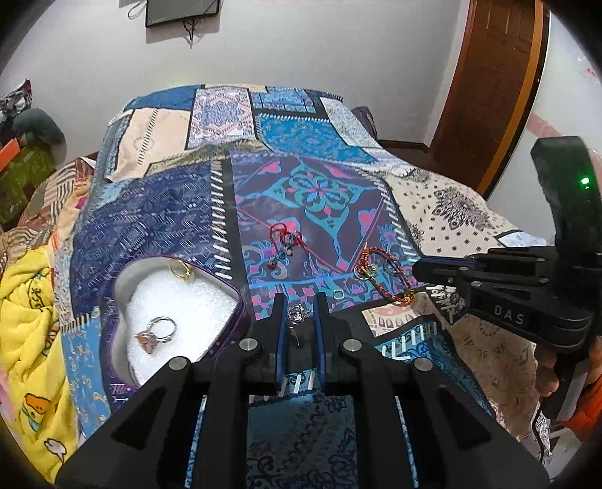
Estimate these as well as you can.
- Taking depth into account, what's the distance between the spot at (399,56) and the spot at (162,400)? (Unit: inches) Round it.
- Approximately 77in.
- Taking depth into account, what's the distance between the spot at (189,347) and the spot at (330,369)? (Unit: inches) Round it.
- Approximately 4in.
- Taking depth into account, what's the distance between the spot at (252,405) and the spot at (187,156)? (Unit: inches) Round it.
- Approximately 17in.
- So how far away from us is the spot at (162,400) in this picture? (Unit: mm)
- Approximately 49mm.
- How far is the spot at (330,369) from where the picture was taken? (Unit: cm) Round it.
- Approximately 7cm.
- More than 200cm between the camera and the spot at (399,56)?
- Nope.
